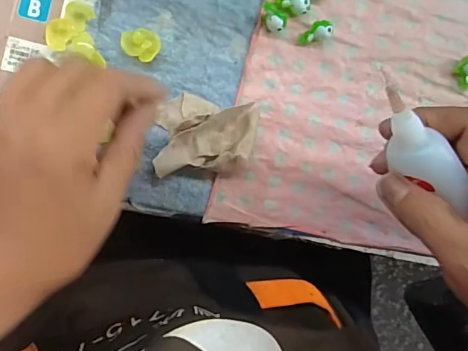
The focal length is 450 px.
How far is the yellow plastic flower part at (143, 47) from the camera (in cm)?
32.4
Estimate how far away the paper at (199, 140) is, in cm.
32.5
